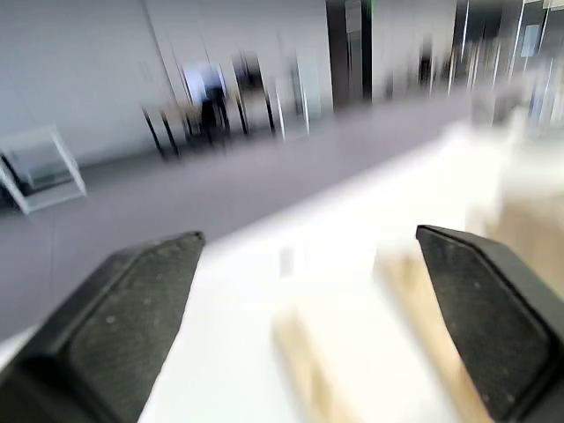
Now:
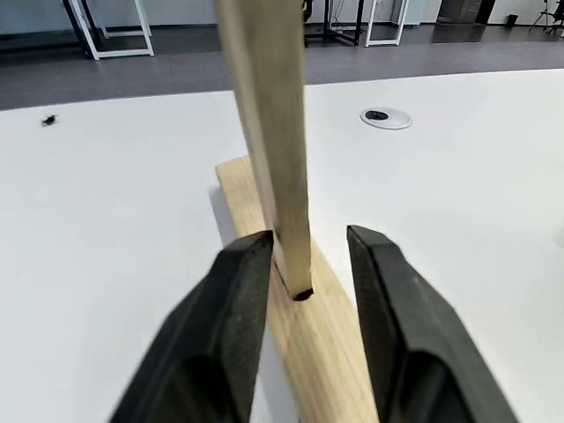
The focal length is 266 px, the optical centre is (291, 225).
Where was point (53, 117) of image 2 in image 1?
hidden
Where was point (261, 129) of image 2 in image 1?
moved
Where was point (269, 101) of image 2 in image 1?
moved
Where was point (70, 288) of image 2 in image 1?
out of view
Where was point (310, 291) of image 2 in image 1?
out of view
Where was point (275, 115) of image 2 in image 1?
moved
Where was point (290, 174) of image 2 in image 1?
moved
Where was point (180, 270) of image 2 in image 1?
out of view
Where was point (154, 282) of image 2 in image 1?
out of view
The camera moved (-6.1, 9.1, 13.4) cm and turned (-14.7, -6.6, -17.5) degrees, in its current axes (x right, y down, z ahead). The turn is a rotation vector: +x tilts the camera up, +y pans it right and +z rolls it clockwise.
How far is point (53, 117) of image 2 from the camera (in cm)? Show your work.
In image 1: hidden, so can't triangulate
Estimated depth ≈ 32.5 cm
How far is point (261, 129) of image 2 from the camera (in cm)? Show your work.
In image 1: it moved, so can't triangulate
Estimated depth ≈ 6.5 cm
